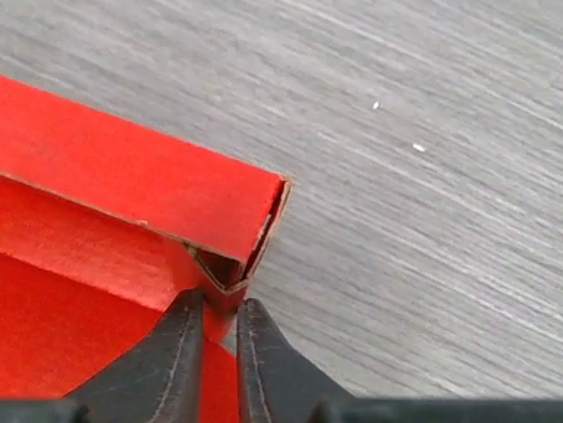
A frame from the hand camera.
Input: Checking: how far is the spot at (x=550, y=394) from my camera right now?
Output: 19.7 cm.
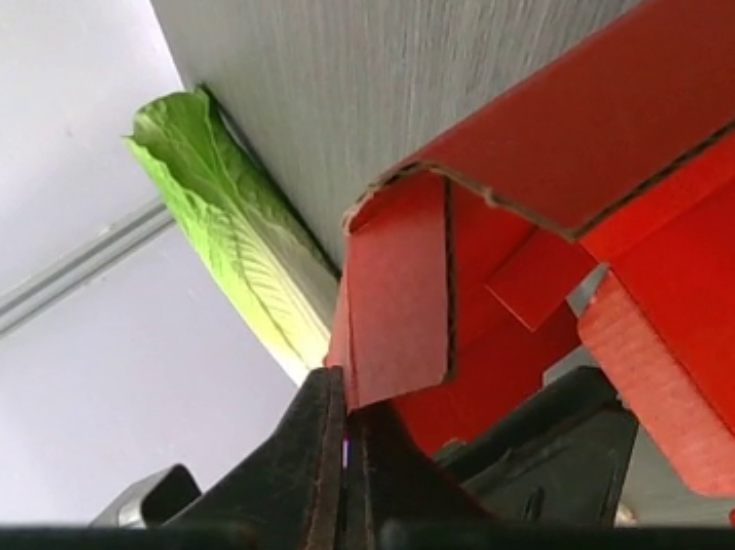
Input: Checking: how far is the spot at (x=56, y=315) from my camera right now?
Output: 89.9 cm.
